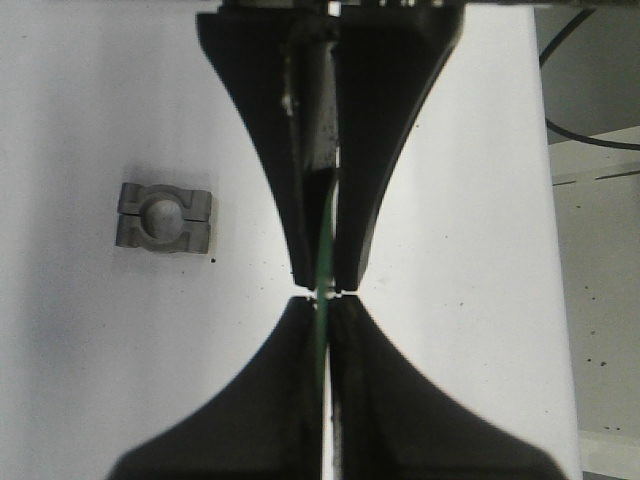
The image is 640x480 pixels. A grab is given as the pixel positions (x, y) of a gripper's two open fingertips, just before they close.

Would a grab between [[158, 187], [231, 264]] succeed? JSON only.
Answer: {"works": false, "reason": "finger_hits_object"}

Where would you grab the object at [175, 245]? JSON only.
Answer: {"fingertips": [[159, 272], [173, 170]]}

